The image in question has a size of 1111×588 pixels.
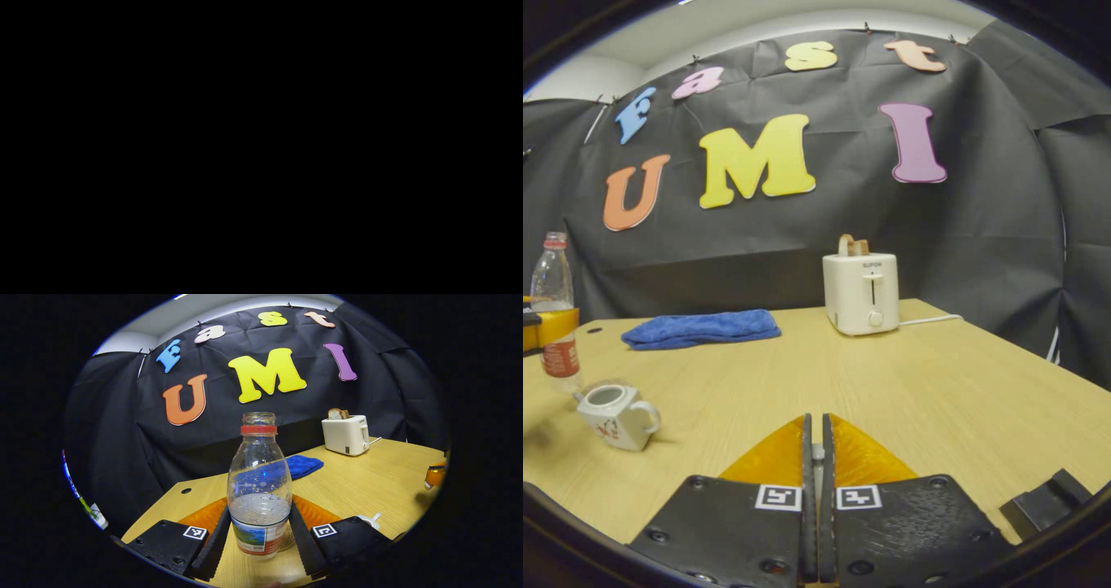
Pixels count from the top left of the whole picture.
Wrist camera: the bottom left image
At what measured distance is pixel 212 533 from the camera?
0.072 meters

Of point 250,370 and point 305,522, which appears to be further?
point 250,370

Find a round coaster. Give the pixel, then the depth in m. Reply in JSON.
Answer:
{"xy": [288, 538], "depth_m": 0.158}

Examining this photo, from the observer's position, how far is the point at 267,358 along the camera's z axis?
52.2 centimetres

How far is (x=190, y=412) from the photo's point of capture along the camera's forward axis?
57.2 cm

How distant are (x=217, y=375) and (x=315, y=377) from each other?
490mm

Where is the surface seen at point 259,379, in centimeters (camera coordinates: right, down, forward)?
(-0.4, -33.7, 53.9)

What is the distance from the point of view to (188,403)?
22.49 inches

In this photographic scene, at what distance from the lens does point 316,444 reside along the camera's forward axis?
0.626 m

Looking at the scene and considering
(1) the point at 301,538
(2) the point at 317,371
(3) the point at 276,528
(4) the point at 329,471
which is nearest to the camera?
(1) the point at 301,538

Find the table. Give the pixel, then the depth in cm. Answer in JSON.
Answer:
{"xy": [368, 481], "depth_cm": 24.4}

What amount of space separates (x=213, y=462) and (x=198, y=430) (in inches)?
7.81

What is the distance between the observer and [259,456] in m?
0.102

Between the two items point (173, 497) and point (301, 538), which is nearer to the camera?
point (301, 538)

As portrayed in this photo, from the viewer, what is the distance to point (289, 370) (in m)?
0.531

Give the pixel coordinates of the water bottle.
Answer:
[259,490]

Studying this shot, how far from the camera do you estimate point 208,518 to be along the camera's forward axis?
9.3 cm

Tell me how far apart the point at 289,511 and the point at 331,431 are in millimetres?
474

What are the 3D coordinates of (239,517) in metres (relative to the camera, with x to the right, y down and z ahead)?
(-0.019, 0.075, 0.098)

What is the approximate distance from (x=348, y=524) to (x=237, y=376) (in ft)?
2.198
